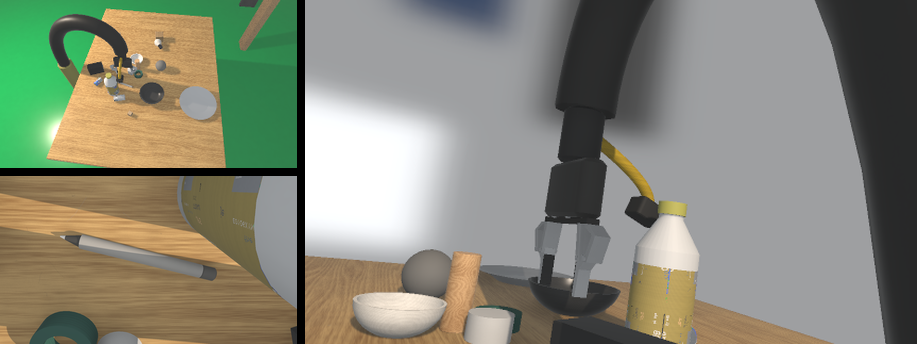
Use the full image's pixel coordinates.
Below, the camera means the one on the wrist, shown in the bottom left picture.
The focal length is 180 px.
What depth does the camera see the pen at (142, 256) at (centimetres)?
13.7 centimetres, roughly.
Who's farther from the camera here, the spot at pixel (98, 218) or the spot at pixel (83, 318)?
The spot at pixel (83, 318) is deeper.
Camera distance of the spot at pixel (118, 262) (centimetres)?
Somewhere near 15.0 centimetres.
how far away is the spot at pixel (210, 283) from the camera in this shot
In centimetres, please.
It's roughly 16.0 centimetres from the lens.
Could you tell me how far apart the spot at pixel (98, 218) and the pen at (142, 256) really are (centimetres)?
I'd say 4.3 centimetres.
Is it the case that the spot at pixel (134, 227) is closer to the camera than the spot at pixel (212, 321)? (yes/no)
yes
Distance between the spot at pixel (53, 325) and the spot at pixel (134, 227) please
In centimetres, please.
The distance is about 10.2 centimetres.
